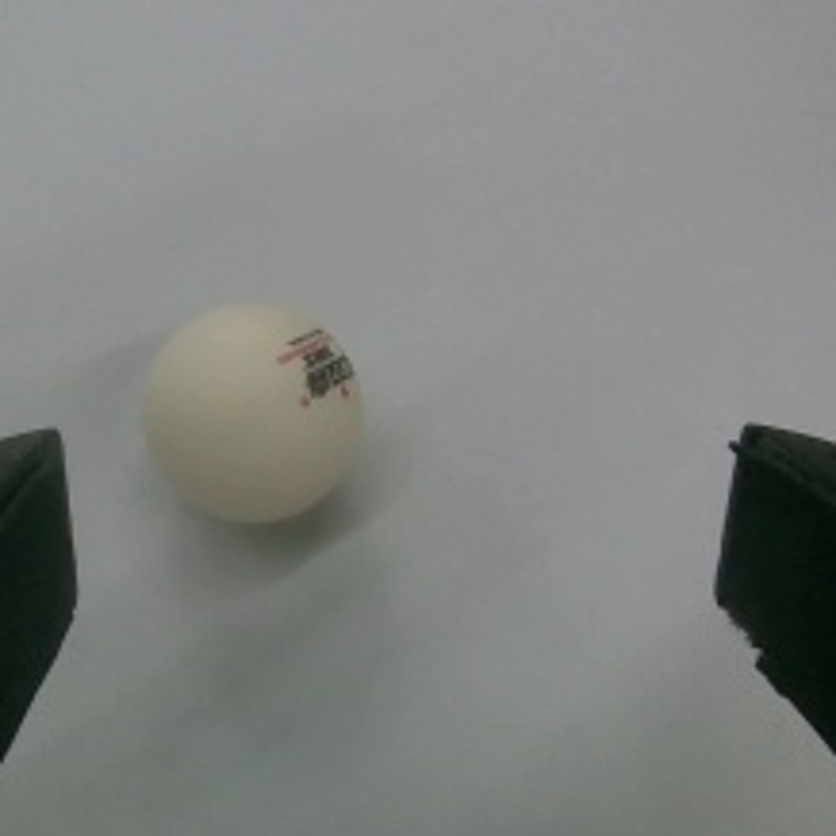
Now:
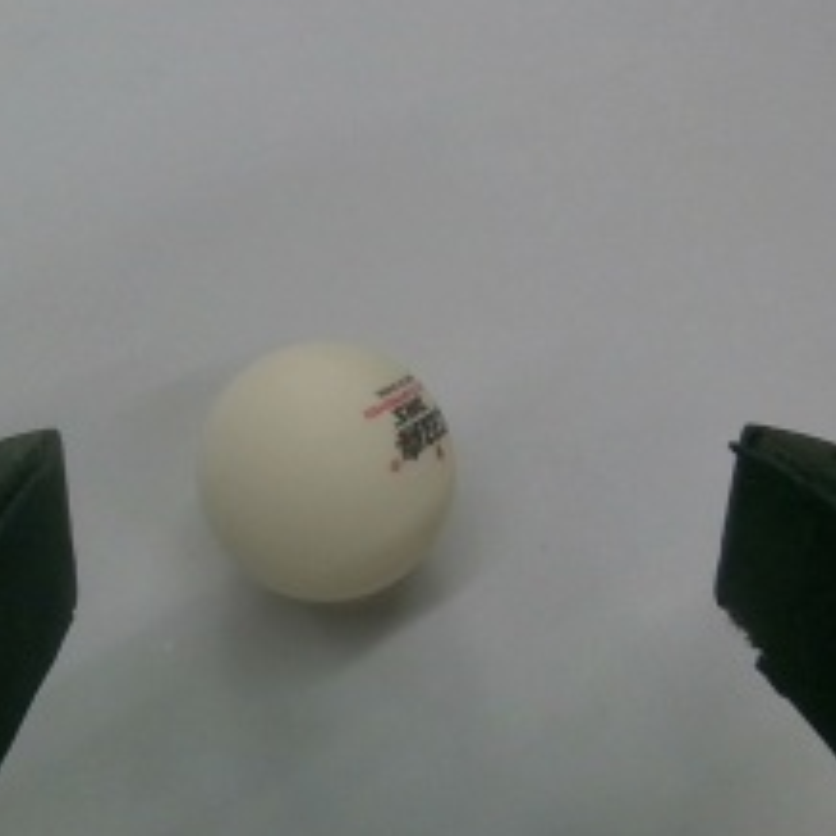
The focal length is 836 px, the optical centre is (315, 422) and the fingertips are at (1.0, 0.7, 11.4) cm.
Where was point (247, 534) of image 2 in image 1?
[185, 468]
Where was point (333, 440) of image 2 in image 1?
[253, 384]
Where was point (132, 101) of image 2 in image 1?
[93, 100]
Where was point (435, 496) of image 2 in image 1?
[342, 429]
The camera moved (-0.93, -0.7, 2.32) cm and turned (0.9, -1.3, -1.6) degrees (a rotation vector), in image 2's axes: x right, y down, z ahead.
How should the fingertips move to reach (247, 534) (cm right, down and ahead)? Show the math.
In image 1: (185, 468)
Lens distortion: small
Without the rotation = (185, 468) rotated by (-0.9, 1.3, 1.6) degrees = (203, 478)
Parallax in y = 478 - 534 = -56 px
Pixels from centre = 478 - 422 = 56 px
Depth = (focal length * move down - pixels from centre * move ahead) / parallax = (836 * (-0.7) - 56 * 2.32) / (-56) = (-585.2 - 129.92) / (-56) = -715.12 / (-56) = 12.8 cm
Right of the camera = (x - centre x) * depth / focal length = (247 - 315) * 12.8 / 836 = -1.0 cm
Down from the camera = (y - centre y) * depth / focal length = (534 - 422) * 12.8 / 836 = 1.7 cm
Offset = (right, down, depth) - fingertips = (-1.0, 1.7, 12.8) - (1.0, 0.7, 11.4) = (-2.0, 1.0, 1.4) cm
Between the fingers? maybe
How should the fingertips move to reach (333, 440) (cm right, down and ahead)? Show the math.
In image 1: (253, 384)
Lens distortion: small
Without the rotation = (253, 384) rotated by (-0.9, 1.3, 1.6) degrees = (273, 396)
Parallax in x = 273 - 333 = -60 px
Pixels from centre = 273 - 315 = -42 px
Depth = (focal length * move right - pixels from centre * move ahead) / parallax = (836 * (-0.93) - (-42) * 2.32) / (-60) = (-777.48 - (-97.44)) / (-60) = -680.04 / (-60) = 11.3 cm
Right of the camera = (x - centre x) * depth / focal length = (333 - 315) * 11.3 / 836 = 0.2 cm
Down from the camera = (y - centre y) * depth / focal length = (440 - 422) * 11.3 / 836 = 0.2 cm
Offset = (right, down, depth) - fingertips = (0.2, 0.2, 11.3) - (1.0, 0.7, 11.4) = (-0.8, -0.5, -0.1) cm
Between the fingers? yes
